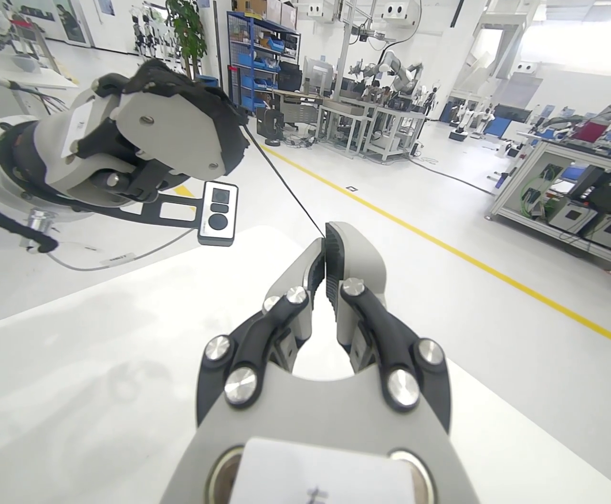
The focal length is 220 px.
the spot at pixel column 182, row 14 observed depth = 3.90m
measured distance the spot at pixel column 362, row 158 to the spot at pixel column 518, row 348 = 3.25m
camera range to the spot at pixel column 200, row 110 = 0.11m
